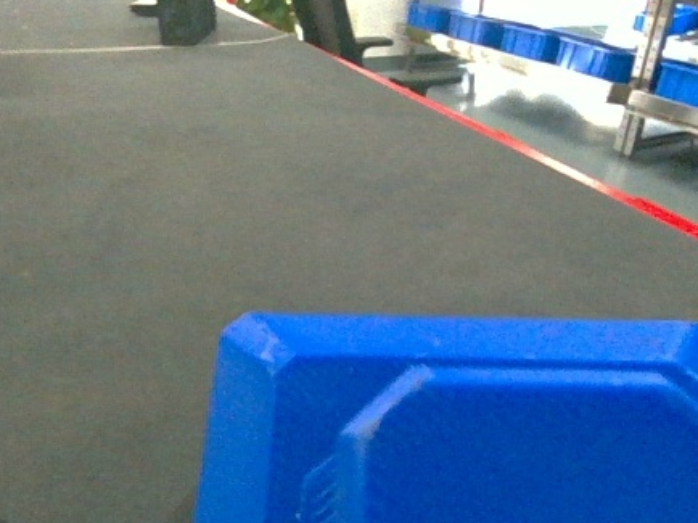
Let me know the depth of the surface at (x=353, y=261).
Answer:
23.3 in.
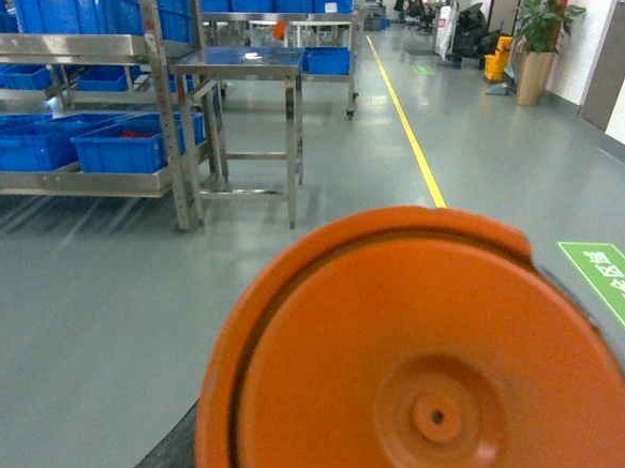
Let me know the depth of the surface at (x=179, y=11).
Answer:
86.0 in.
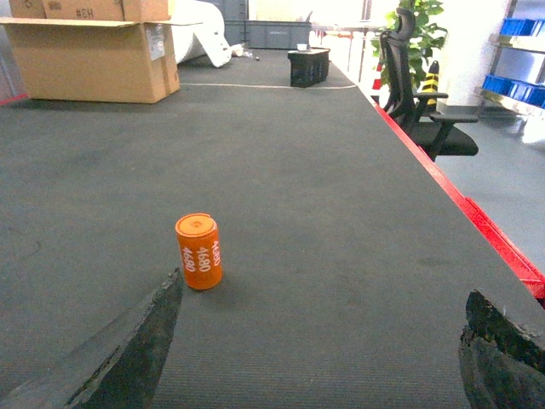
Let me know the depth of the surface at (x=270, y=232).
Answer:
20.1 in.
